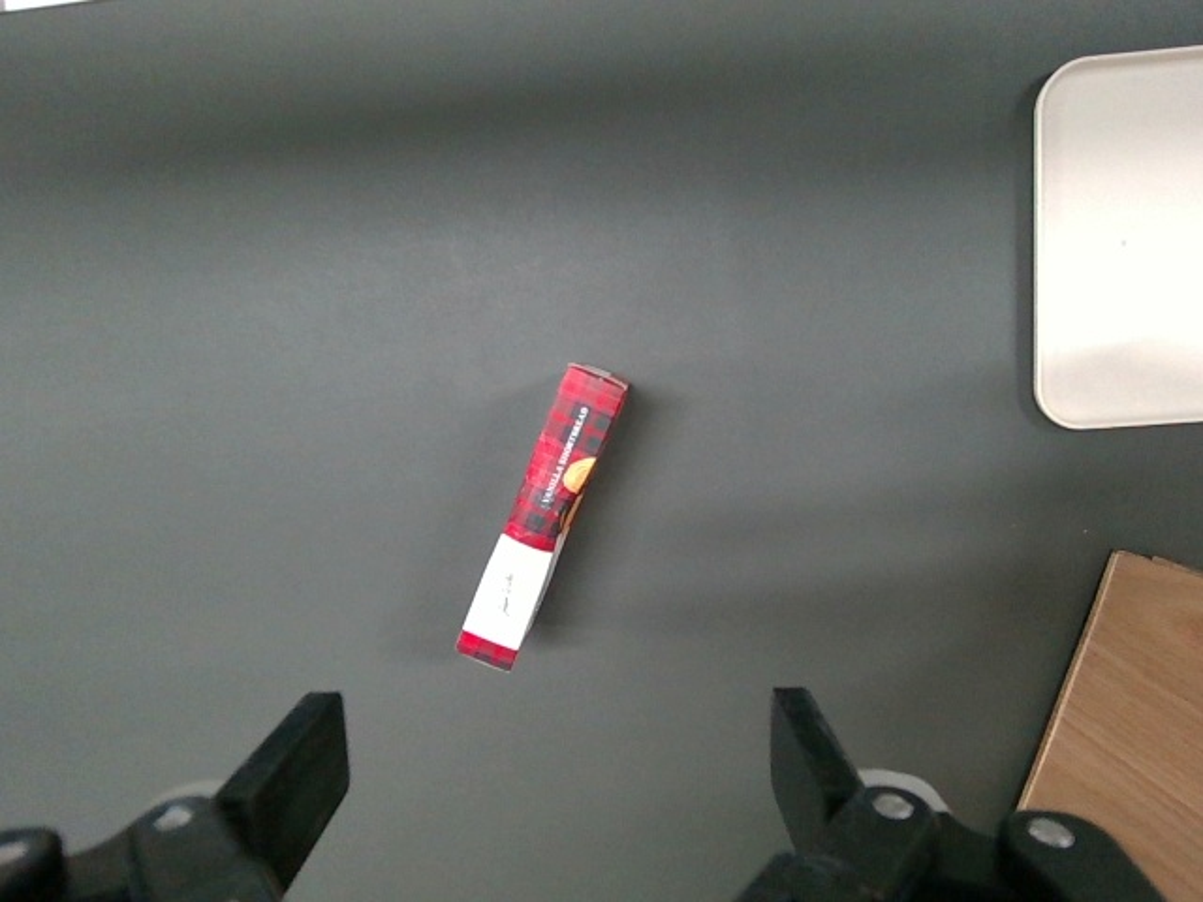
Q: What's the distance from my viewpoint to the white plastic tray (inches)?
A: About 20.6 inches.
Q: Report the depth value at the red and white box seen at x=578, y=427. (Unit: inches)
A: About 18.6 inches.
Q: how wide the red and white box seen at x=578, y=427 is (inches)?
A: About 1.6 inches.
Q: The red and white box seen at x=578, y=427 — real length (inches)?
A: About 8.6 inches.
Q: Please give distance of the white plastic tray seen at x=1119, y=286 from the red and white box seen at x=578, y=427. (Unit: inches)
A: About 16.0 inches.
